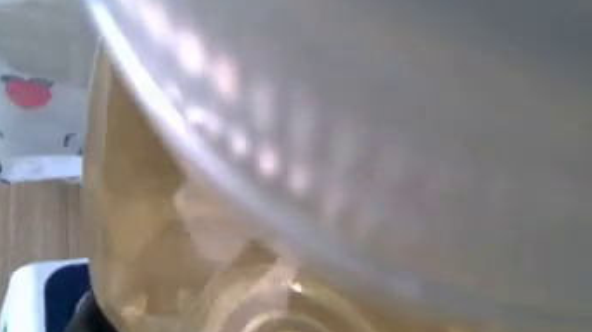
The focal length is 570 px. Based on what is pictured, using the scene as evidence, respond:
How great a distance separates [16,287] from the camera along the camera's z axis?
0.781 ft

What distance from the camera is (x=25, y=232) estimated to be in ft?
1.01

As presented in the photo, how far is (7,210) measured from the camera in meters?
0.31

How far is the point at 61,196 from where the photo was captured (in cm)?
32.9

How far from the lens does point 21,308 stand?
230 millimetres
